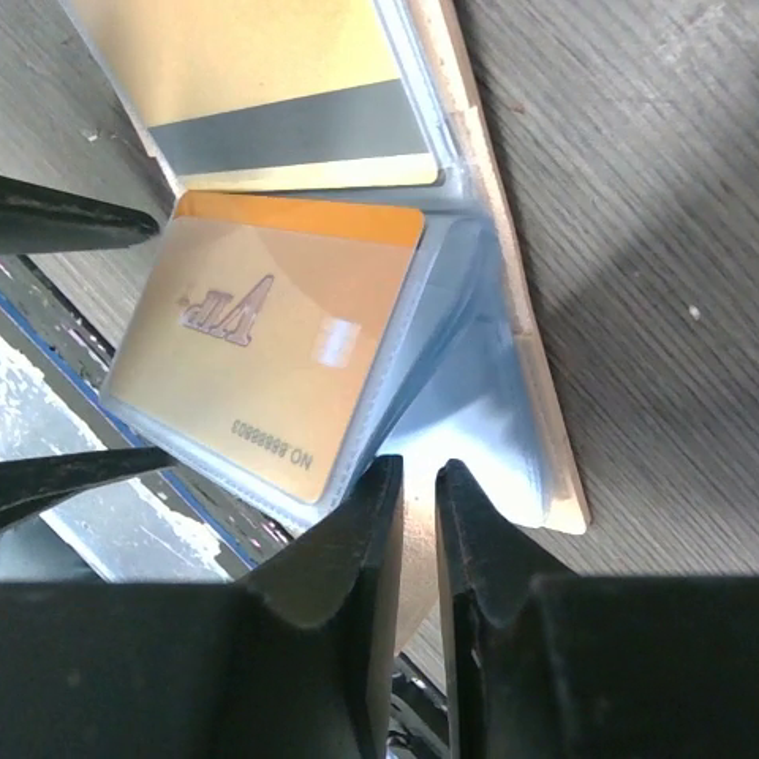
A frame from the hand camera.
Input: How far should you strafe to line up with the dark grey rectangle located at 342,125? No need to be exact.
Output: left 13 mm
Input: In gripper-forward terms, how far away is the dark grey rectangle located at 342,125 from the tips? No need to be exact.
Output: 34 mm
